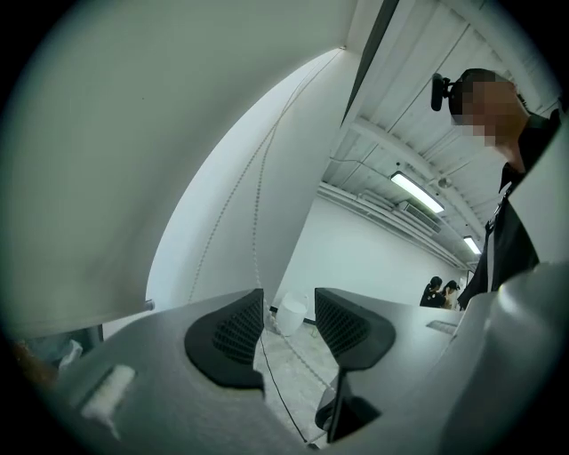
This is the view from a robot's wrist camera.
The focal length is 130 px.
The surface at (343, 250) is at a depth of 2.69 m.
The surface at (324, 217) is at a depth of 2.79 m.
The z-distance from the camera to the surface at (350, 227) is 2.73 m.
